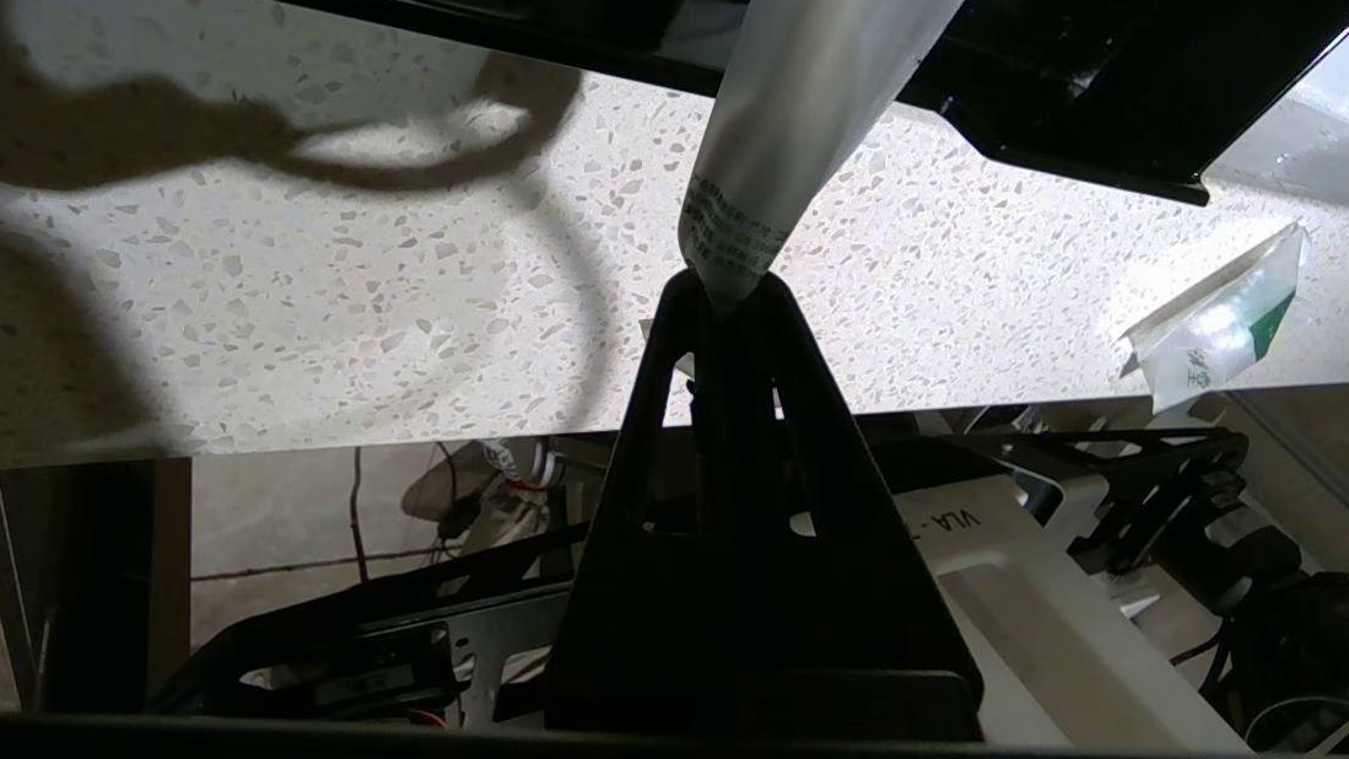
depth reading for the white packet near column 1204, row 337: 13.7 inches
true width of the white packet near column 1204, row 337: 1.7 inches
